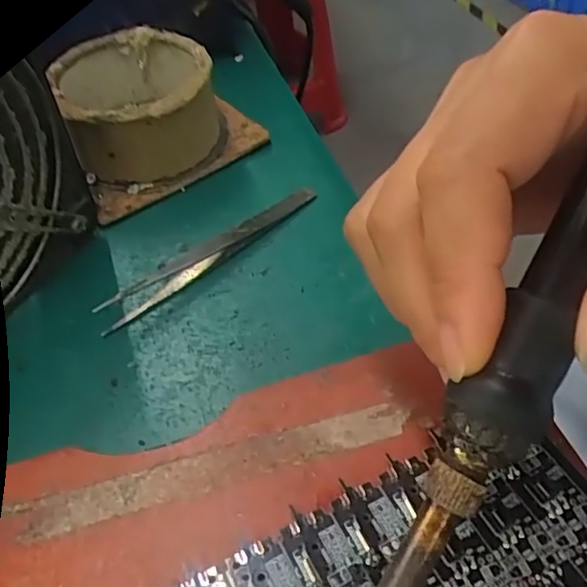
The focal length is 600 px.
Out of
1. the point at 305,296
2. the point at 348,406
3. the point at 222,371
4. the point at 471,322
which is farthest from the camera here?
the point at 305,296

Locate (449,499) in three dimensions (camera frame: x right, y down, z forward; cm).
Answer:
(3.4, 4.4, 12.9)

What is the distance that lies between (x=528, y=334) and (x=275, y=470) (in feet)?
0.282

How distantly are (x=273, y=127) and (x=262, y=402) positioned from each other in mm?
215

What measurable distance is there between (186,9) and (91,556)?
0.335m

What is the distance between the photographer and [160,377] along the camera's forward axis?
0.803 feet

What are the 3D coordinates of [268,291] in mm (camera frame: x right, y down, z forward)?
(-12, -1, 272)

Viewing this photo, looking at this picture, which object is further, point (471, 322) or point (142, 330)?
point (142, 330)

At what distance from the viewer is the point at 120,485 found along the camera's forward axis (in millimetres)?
175

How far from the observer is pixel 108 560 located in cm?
16.1

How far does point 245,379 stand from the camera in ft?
0.799

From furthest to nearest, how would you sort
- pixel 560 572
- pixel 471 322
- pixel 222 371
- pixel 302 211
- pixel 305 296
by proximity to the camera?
pixel 302 211 > pixel 305 296 > pixel 222 371 > pixel 560 572 > pixel 471 322

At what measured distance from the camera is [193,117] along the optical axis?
30.5cm

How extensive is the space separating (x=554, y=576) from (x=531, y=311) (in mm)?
74

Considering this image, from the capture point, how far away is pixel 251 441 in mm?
182

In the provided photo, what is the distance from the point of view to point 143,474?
0.177 m

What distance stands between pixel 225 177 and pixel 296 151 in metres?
0.045

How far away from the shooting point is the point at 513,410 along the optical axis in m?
0.127

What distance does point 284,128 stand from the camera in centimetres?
35.6

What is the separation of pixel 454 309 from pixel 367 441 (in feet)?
0.230

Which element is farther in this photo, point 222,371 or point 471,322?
point 222,371

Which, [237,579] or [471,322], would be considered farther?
[237,579]

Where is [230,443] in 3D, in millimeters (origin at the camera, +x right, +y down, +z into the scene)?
(-19, 46, 183)
